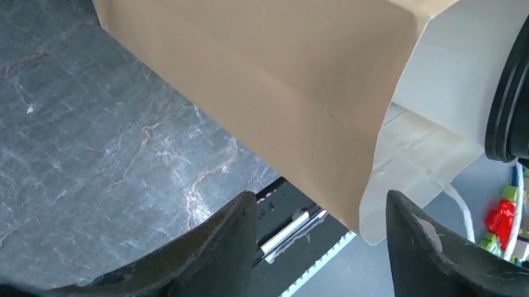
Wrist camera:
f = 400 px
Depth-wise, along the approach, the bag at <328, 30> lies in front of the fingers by 3.1 centimeters.
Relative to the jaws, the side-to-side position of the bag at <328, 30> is 0.3 centimeters right.
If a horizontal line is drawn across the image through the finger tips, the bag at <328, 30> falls above it.
